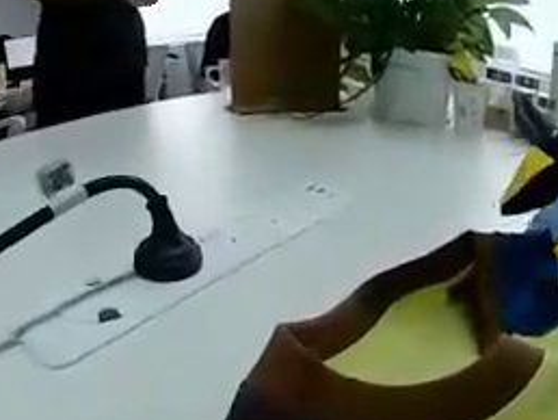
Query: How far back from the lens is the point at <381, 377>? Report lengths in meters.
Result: about 0.160 meters
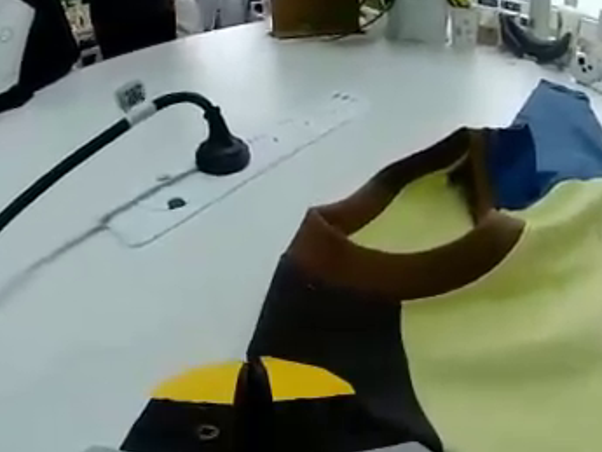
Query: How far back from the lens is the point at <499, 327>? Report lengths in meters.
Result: about 0.129 meters
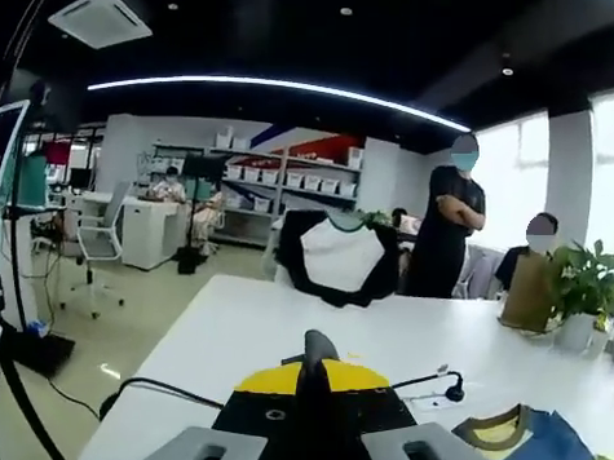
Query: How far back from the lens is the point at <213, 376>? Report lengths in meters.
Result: about 0.364 meters
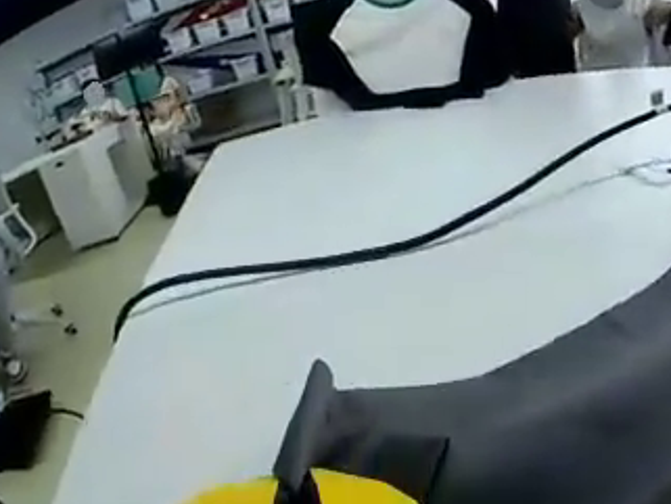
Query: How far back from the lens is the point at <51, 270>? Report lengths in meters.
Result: about 2.680 meters
